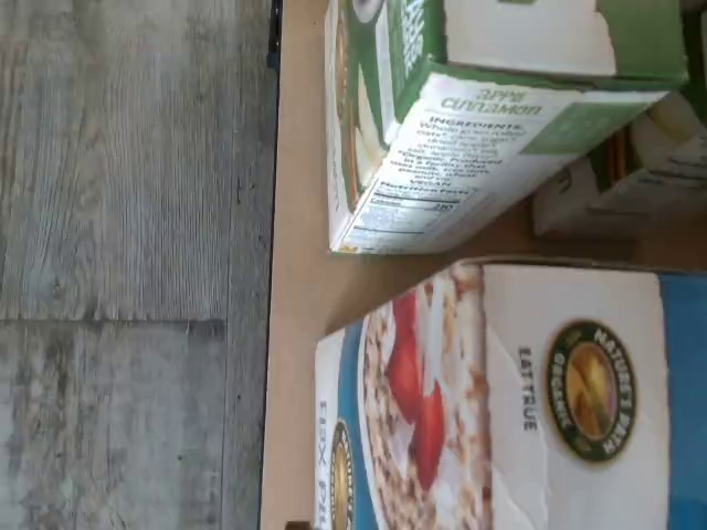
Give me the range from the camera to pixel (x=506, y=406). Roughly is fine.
About 5 inches from the camera.
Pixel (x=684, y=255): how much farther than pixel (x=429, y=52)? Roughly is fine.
9 inches behind.
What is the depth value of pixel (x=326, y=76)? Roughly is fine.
Looks like 14 inches.
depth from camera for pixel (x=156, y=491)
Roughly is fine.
Pixel (x=156, y=491) sits about 15 inches away.
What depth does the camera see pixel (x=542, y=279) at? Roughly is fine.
Pixel (x=542, y=279) sits about 6 inches away.
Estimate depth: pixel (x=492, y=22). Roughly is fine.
The camera is 6 inches from pixel (x=492, y=22).
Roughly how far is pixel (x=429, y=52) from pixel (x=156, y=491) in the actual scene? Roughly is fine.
Looks like 13 inches.
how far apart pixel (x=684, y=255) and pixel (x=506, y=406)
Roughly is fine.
The distance is about 11 inches.
